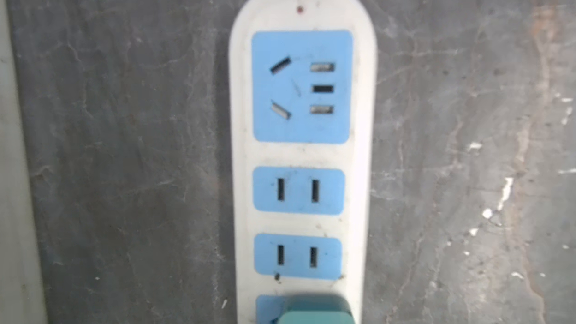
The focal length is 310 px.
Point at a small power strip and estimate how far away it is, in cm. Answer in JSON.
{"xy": [304, 39], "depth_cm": 10.2}
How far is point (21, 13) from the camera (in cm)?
14.2
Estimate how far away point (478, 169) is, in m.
0.130
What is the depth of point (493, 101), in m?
0.124
